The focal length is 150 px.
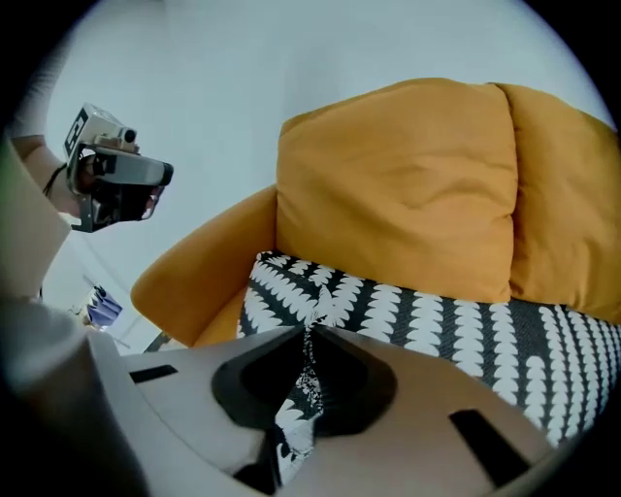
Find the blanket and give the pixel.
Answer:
[437,325]

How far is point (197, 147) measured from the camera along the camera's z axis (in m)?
0.621

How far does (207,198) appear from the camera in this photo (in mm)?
789

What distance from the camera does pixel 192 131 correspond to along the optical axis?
0.563 m

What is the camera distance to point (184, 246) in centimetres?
23.6

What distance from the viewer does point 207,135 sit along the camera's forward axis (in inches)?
24.41

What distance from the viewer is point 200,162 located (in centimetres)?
67.0

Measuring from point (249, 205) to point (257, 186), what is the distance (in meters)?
0.589

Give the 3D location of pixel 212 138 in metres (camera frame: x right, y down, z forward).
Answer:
(-0.574, -0.626, 0.639)

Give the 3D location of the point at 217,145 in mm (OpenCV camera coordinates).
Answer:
(-548, -594, 675)

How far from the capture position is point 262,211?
0.351 m

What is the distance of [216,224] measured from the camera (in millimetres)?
284
